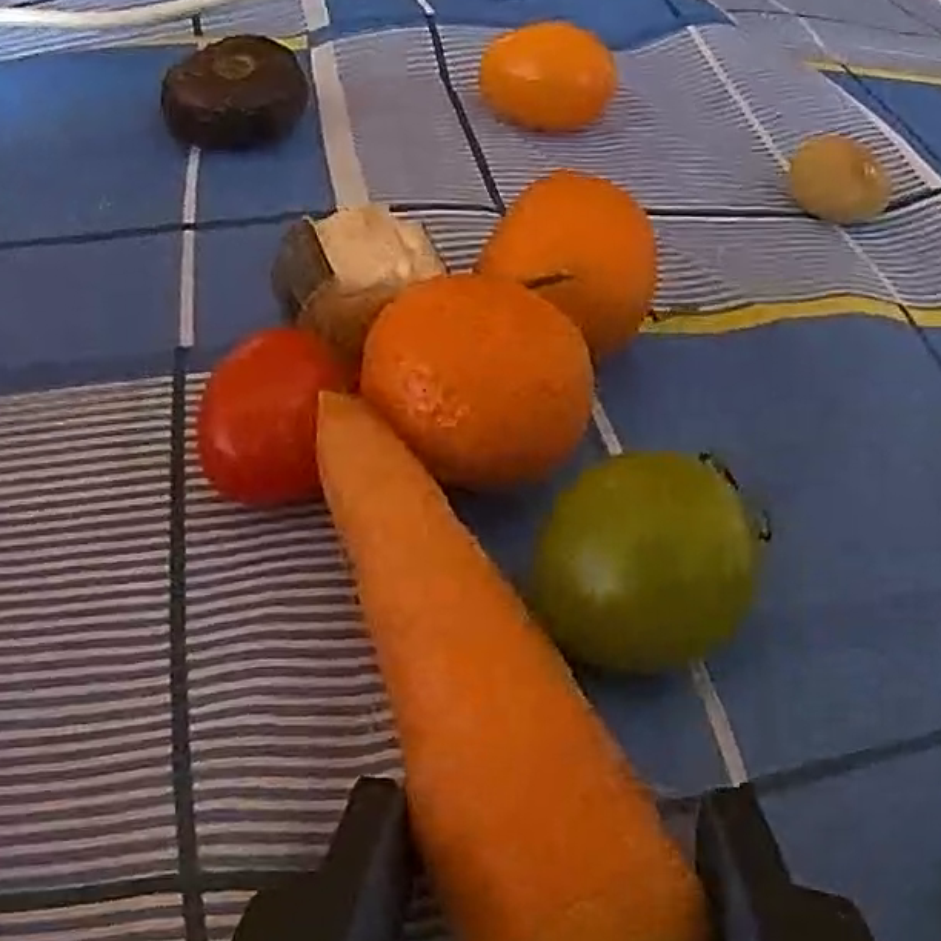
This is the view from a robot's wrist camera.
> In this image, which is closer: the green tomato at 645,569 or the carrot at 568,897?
The carrot
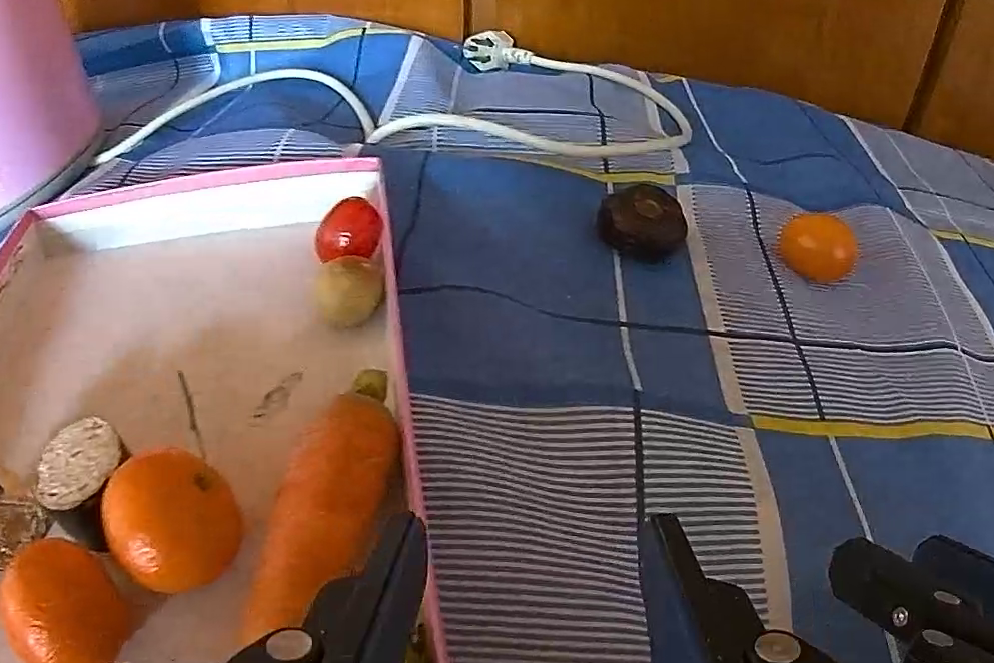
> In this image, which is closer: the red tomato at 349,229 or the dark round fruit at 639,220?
The red tomato
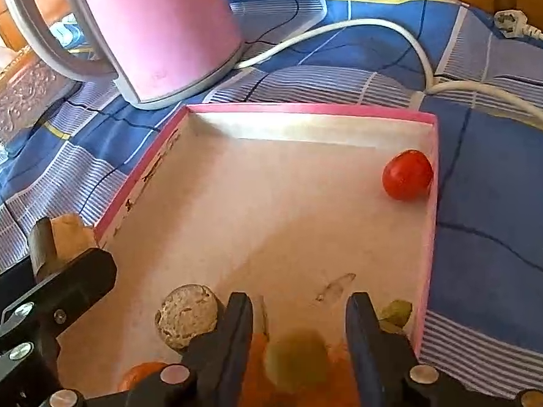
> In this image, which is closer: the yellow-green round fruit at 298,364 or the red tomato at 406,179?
The yellow-green round fruit
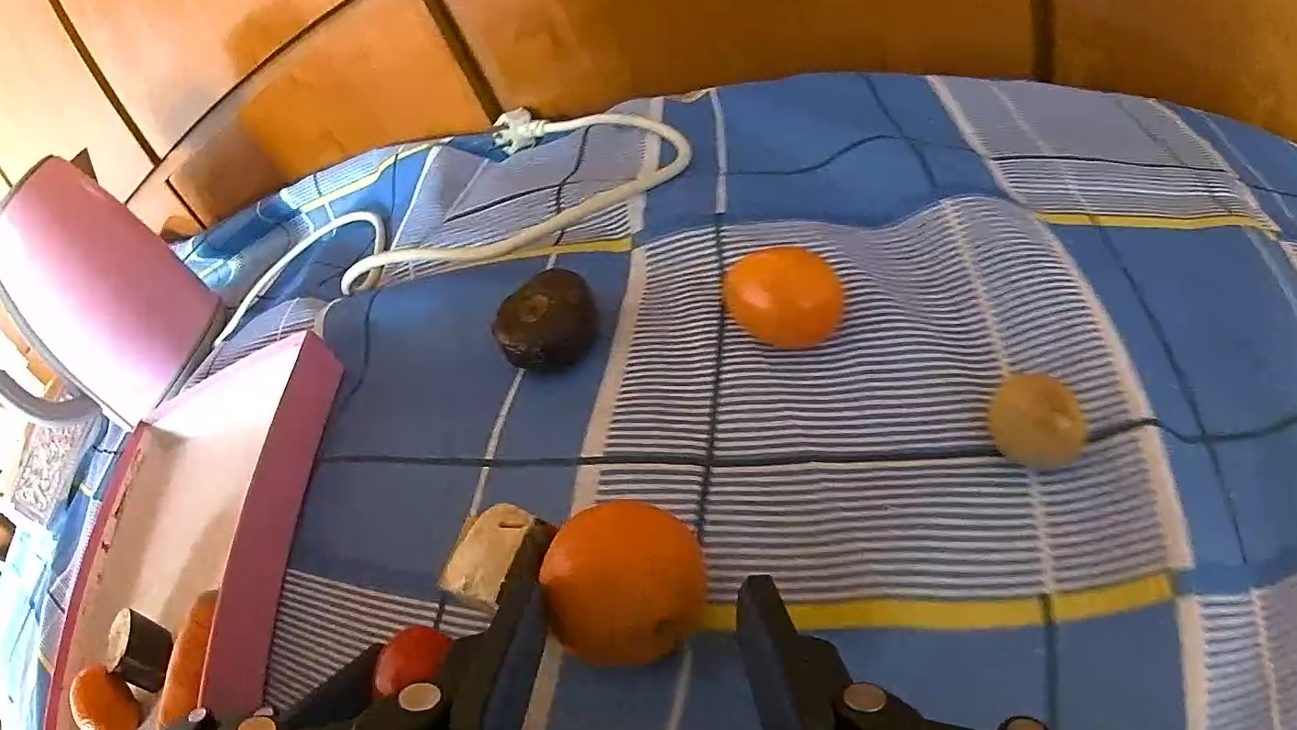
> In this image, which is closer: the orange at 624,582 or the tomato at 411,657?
The orange
